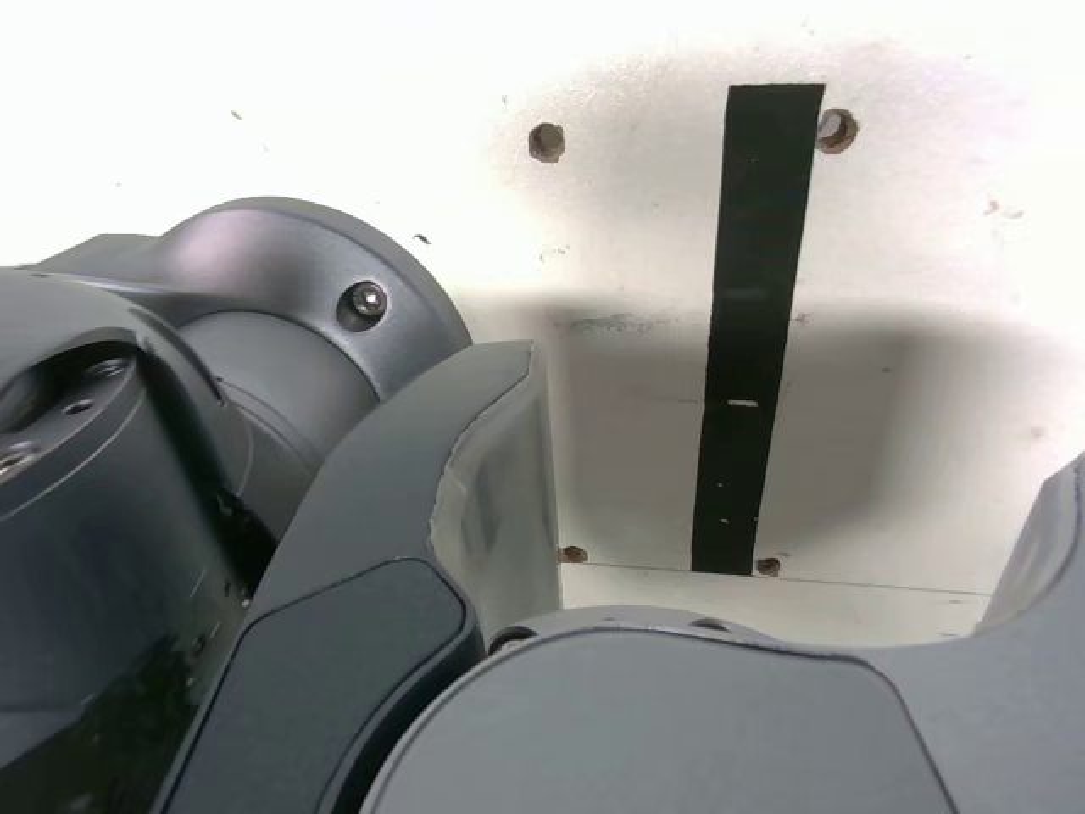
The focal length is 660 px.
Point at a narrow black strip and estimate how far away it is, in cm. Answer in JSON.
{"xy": [770, 126], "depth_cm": 14.5}
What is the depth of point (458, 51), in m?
0.146
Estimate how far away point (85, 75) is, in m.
0.162
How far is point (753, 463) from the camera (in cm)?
19.6
